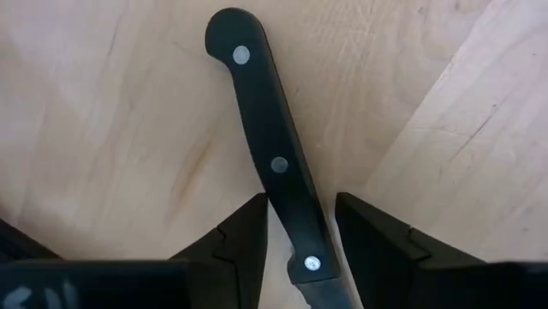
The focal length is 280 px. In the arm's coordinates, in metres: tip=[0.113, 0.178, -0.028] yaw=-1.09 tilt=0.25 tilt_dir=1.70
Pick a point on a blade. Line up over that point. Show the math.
Blade: pixel (324, 293)
Spot straight below the gripper: (301, 203)
Error right in the picture ≈ 0.011 m
Error up in the picture ≈ -0.019 m
Picture right, in the arm's axes = (cos(yaw), sin(yaw)) = (cos(-1.09), sin(-1.09)) = (0.462, -0.887)
Picture up, in the arm's axes = (-sin(yaw), cos(yaw)) = (0.887, 0.462)
Move = error right × picture right + error up × picture up = 0.011 × (0.462, -0.887) + (-0.019) × (0.887, 0.462) = (-0.012, -0.019) m
Goal = tip + move = (0.113, 0.178) + (-0.012, -0.019) = (0.101, 0.159) m
Distance to move = √((-0.012)² + (-0.019)²) = 0.022 m
Lined up before moving (within 0.02 m)? 0.022 ≥ 0.02, so no
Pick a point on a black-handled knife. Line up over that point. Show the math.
Black-handled knife: pixel (236, 44)
Spot straight below the gripper: (301, 203)
Error right in the picture ≈ -0.015 m
Error up in the picture ≈ 0.056 m
Picture right, in the arm's axes = (cos(yaw), sin(yaw)) = (cos(-1.09), sin(-1.09)) = (0.462, -0.887)
Picture up, in the arm's axes = (-sin(yaw), cos(yaw)) = (0.887, 0.462)
Move = error right × picture right + error up × picture up = -0.015 × (0.462, -0.887) + 0.056 × (0.887, 0.462) = (0.043, 0.039) m
Goal = tip + move = (0.113, 0.178) + (0.043, 0.039) = (0.156, 0.217) m
Distance to move = √(0.043² + 0.039²) = 0.058 m
Lined up before moving (within 0.02 m)? 0.058 ≥ 0.02, so no
